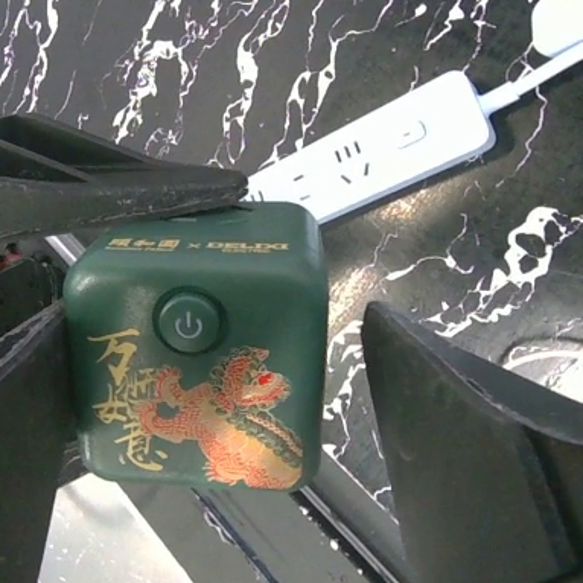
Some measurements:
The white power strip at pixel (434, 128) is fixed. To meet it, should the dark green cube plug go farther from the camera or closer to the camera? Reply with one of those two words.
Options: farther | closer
farther
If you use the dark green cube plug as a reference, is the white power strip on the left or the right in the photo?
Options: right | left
right
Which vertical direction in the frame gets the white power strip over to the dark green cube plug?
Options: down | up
down
